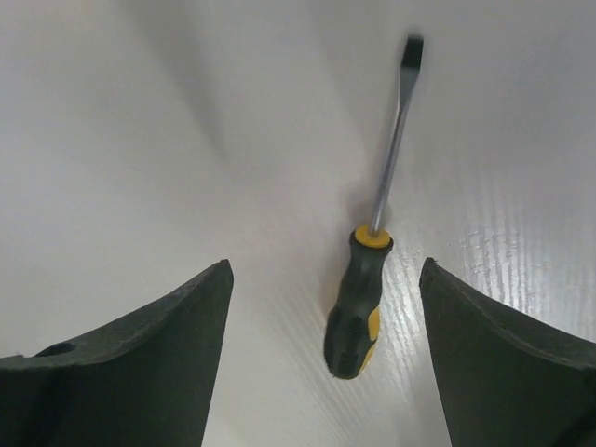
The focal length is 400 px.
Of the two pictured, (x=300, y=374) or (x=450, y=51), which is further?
(x=300, y=374)

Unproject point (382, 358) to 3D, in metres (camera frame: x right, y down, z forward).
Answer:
(0.048, 0.076, 0.223)

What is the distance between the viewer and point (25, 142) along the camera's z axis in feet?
0.553

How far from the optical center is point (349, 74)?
0.436ft

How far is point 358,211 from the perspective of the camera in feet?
0.546

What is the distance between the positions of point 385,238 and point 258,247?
0.189 ft

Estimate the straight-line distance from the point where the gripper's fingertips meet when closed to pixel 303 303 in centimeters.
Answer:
6.1

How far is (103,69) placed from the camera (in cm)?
14.5

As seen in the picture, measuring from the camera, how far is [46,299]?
0.762 feet

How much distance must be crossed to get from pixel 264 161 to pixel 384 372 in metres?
0.147

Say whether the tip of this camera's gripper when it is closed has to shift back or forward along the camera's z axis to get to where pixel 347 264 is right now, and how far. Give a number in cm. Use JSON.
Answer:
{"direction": "forward", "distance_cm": 3.6}

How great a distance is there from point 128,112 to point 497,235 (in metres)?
0.153

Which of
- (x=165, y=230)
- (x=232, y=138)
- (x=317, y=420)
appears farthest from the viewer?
(x=317, y=420)

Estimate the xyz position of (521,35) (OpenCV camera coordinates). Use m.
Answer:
(0.068, -0.058, 0.117)

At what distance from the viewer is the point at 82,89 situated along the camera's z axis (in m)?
0.151

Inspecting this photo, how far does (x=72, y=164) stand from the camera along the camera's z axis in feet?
0.565

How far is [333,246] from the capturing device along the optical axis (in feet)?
0.588

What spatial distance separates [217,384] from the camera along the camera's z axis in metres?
0.262

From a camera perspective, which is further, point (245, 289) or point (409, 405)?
point (409, 405)

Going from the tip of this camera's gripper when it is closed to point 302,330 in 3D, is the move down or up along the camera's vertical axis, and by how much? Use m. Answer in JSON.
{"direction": "down", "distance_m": 0.041}

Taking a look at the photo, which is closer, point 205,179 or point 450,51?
point 450,51

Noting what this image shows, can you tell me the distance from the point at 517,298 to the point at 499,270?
21mm

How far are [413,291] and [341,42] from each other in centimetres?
11.6

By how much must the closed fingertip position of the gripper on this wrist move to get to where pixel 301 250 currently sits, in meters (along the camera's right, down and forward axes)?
(-0.009, -0.005, 0.034)

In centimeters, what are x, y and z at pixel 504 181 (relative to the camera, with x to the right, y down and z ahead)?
(7.9, -1.6, 14.7)

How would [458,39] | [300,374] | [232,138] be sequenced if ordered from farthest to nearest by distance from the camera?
[300,374] > [232,138] > [458,39]

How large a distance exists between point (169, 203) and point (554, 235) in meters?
0.162
